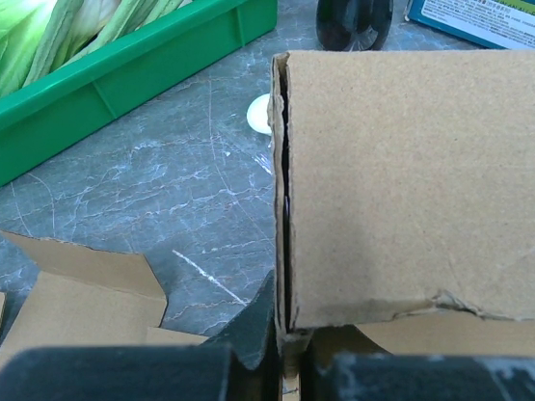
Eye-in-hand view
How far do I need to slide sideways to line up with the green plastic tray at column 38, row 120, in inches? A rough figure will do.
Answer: 7 inches left
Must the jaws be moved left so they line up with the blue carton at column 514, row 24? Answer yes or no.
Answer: no
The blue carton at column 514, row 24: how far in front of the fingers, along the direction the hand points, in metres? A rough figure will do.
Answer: ~0.25 metres
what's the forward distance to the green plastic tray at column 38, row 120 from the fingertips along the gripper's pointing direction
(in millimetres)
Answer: ~139 millimetres
